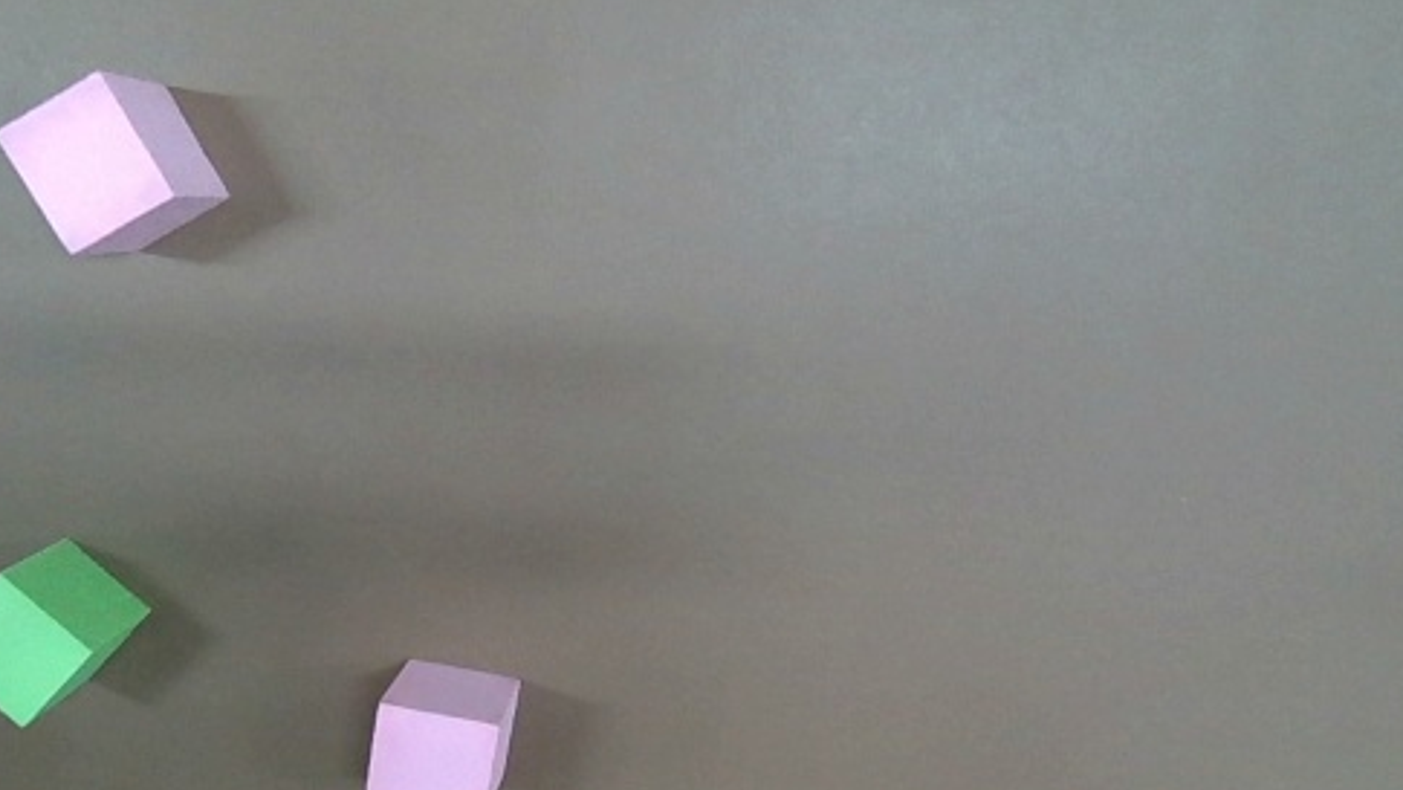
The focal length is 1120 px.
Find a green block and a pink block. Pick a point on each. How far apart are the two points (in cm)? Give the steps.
Green block: pixel (41, 626), depth ≈ 54.8 cm
Pink block: pixel (105, 154), depth ≈ 50.1 cm
Offset in the image plane ≈ 22.7 cm
Depth offset = 54.8 − 50.1 = 4.7 cm
Distance = √(offset in the image plane² + depth offset²) = √(22.7² + 4.7²) = 23.2 cm
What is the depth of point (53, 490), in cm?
60.5
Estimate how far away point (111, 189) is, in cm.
50.5
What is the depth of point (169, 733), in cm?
63.6
